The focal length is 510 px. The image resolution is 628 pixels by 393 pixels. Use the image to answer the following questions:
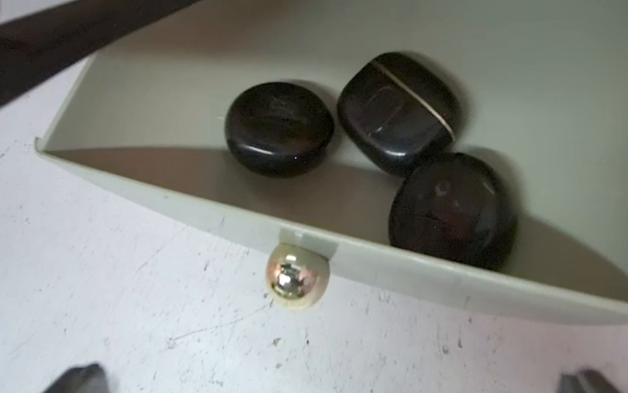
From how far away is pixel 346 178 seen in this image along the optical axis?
0.239 meters

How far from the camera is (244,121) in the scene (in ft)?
0.763

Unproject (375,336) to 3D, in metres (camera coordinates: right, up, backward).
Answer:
(0.027, -0.054, -0.228)

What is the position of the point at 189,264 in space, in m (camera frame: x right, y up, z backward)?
(-0.064, -0.030, -0.275)

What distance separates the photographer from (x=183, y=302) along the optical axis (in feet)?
0.879

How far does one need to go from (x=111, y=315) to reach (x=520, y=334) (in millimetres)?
201

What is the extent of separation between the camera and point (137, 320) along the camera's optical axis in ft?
0.899

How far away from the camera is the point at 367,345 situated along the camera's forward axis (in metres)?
0.228

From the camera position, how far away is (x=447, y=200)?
0.629 feet

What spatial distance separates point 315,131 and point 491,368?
0.116 meters

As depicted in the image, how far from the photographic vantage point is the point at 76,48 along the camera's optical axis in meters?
0.120

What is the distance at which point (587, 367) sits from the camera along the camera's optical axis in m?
0.195

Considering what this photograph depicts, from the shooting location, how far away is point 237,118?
9.24 inches

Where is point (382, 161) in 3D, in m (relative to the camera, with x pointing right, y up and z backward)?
(0.030, 0.015, -0.217)
